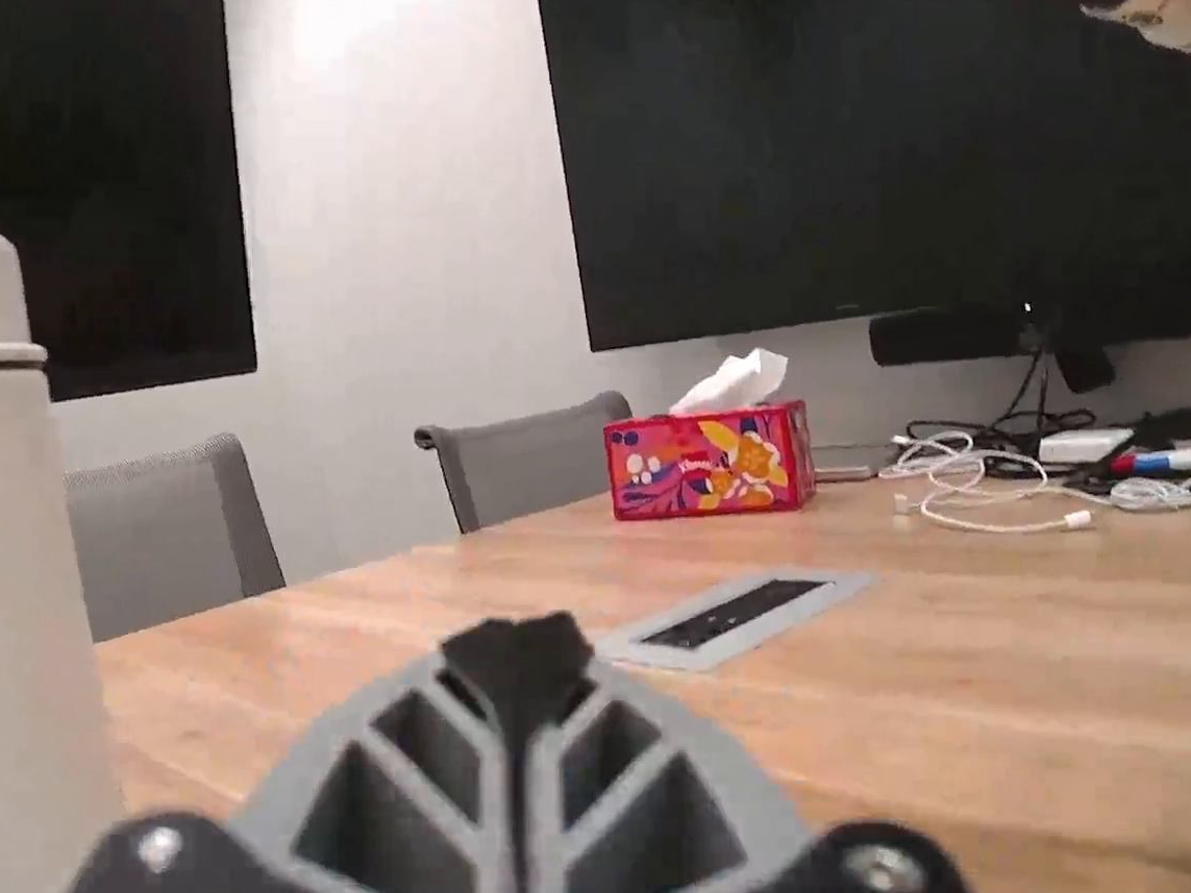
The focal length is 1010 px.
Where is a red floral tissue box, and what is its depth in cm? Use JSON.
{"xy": [745, 460], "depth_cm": 117.6}
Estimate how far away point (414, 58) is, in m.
2.37
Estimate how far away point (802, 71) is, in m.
1.48
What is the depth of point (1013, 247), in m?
1.30
